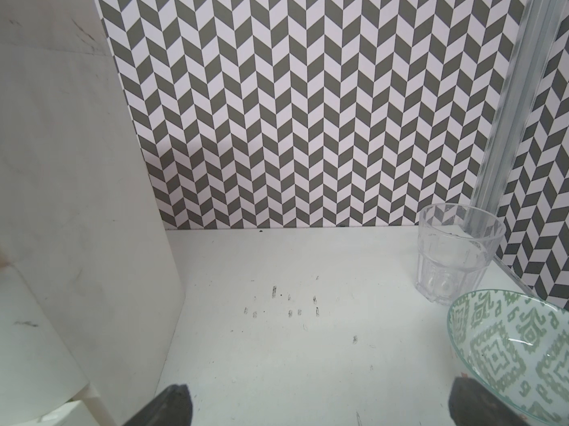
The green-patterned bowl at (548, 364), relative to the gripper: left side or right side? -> Going by the photo, right.
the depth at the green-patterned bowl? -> Its depth is about 221 millimeters.
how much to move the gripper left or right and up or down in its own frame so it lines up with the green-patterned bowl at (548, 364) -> Move 201 millimeters to the right and 100 millimeters down.
